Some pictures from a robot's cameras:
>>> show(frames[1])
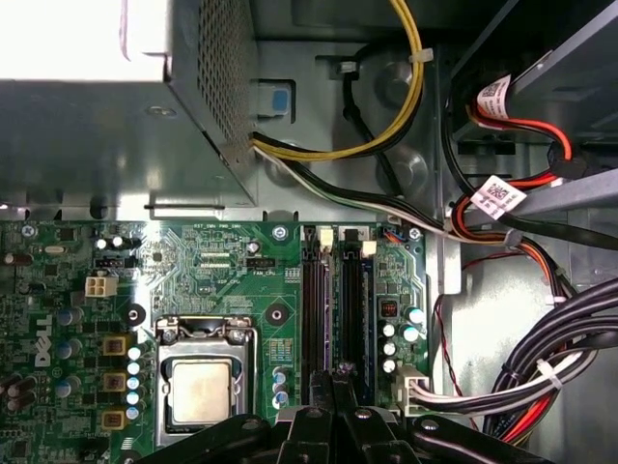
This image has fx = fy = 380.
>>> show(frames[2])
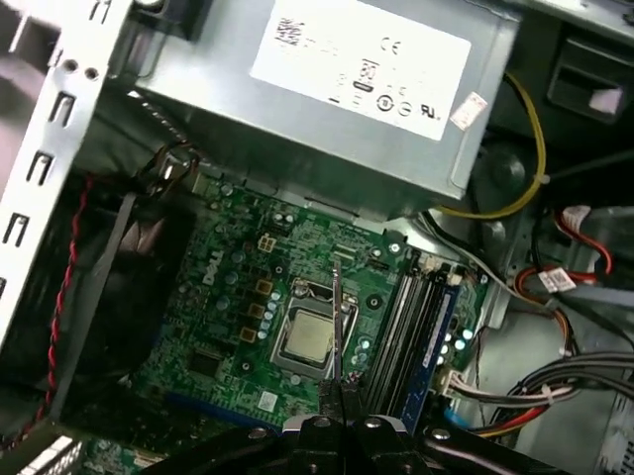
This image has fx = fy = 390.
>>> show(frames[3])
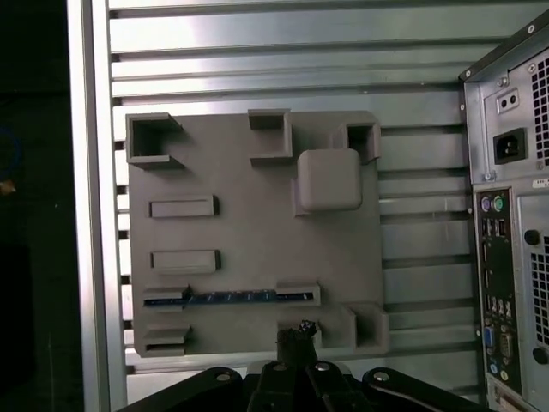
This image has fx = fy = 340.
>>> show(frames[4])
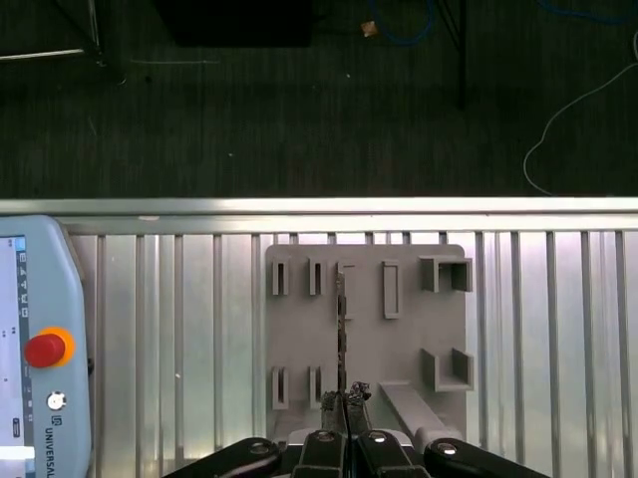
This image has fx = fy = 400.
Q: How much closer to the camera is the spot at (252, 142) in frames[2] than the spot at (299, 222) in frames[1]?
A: 2.8 centimeters
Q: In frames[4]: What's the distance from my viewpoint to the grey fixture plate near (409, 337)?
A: about 40.9 centimeters
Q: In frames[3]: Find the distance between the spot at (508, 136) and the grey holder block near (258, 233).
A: about 21.6 centimeters
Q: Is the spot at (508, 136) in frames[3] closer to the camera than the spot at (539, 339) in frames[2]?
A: yes
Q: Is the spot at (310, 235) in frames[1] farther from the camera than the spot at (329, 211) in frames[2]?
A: no
